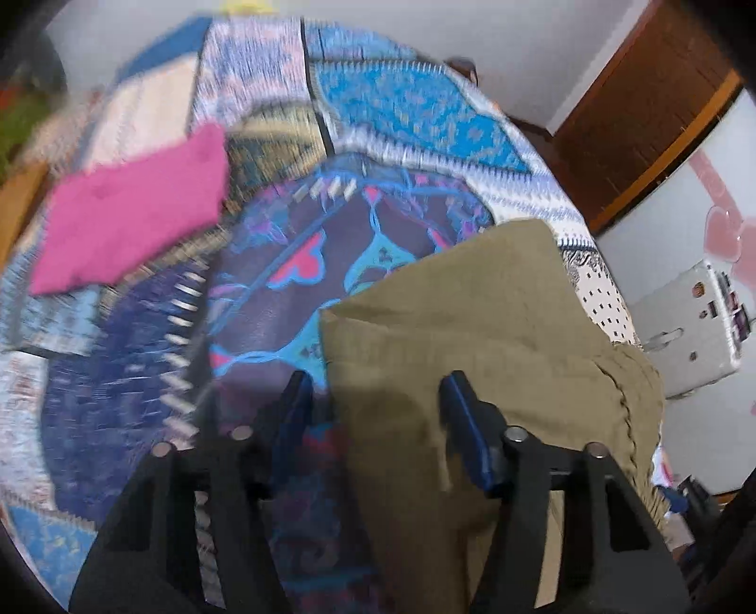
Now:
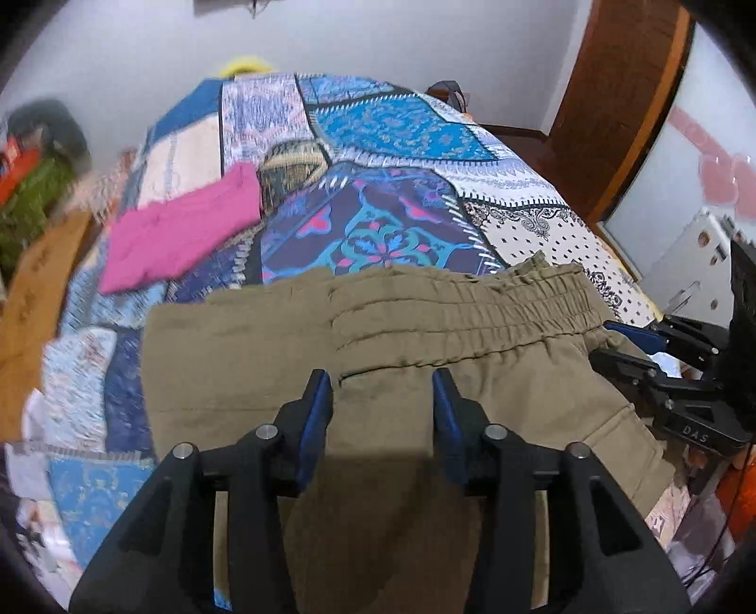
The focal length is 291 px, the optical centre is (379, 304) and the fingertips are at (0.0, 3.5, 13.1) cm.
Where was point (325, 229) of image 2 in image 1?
[315, 275]
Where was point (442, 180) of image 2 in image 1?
[478, 202]
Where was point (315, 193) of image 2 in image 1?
[306, 204]
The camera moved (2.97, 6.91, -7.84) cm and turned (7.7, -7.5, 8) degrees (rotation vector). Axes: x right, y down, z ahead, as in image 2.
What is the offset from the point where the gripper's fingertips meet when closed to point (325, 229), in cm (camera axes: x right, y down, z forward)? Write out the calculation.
In image 1: (315, 275)
Lens distortion: small
Without the rotation = (315, 275) rotated by (-7.7, 7.5, -8) degrees = (353, 321)
Shift in y = 321 − 229 = 92 px
Pixels from centre = 321 − 304 = 17 px
Depth = (focal length × move down − pixels from centre × move ahead) ÷ shift = (291 × 6.91 − 17 × (-7.84)) ÷ 92 = (2010.81 − (-133.28)) ÷ 92 = 2144.09 ÷ 92 = 23.3 cm
Right of the camera ≈ -4.5 cm
Down from the camera ≈ -6.2 cm
From the fingertips = (right, down, depth) − fingertips = (-4.5, -6.2, 23.3) − (0.0, 3.5, 13.1) = (-4.5, -9.7, 10.2) cm
Between the fingers? no
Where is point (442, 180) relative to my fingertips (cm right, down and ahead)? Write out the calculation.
In image 1: (478, 202)
Lens distortion: small
Without the rotation = (478, 202) rotated by (-7.7, 7.5, -8) degrees = (505, 225)
Shift in x = 505 − 442 = 63 px
Pixels from centre = 505 − 379 = 126 px
Depth = (focal length × move right − pixels from centre × move ahead) ÷ shift = (291 × 2.97 − 126 × (-7.84)) ÷ 63 = (864.27 − (-987.84)) ÷ 63 = 1852.11 ÷ 63 = 29.4 cm
Right of the camera ≈ 6.9 cm
Down from the camera ≈ -13.6 cm
From the fingertips = (right, down, depth) − fingertips = (6.9, -13.6, 29.4) − (0.0, 3.5, 13.1) = (6.9, -17.1, 16.3) cm
Between the fingers? no
